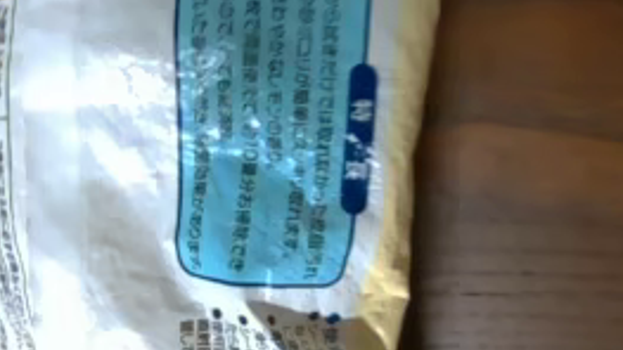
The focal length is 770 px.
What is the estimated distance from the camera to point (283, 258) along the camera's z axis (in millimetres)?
140

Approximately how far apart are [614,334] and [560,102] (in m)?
0.054

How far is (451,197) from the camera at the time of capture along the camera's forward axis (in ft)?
0.563

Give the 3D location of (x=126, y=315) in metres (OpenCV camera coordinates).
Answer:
(-0.035, 0.026, 0.143)

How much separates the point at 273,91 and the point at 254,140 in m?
0.010

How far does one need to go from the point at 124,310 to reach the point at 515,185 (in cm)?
8.6

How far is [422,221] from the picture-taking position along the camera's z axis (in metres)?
0.174

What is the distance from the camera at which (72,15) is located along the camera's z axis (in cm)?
13.5

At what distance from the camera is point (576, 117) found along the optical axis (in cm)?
16.2

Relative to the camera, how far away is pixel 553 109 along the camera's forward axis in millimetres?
163

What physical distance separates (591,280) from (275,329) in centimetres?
7.4

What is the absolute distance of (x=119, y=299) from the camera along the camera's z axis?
143 millimetres

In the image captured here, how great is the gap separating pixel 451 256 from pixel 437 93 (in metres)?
0.037

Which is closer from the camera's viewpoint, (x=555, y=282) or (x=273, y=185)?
(x=273, y=185)

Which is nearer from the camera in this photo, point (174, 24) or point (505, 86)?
point (174, 24)

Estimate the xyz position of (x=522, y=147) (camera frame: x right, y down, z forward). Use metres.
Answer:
(0.045, -0.006, 0.166)

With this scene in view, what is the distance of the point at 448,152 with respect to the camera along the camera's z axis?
0.556 ft

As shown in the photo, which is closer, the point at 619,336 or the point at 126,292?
the point at 126,292

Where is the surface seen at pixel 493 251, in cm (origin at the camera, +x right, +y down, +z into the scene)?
(4.1, 1.7, 17.2)

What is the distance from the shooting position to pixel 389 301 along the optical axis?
14.9cm
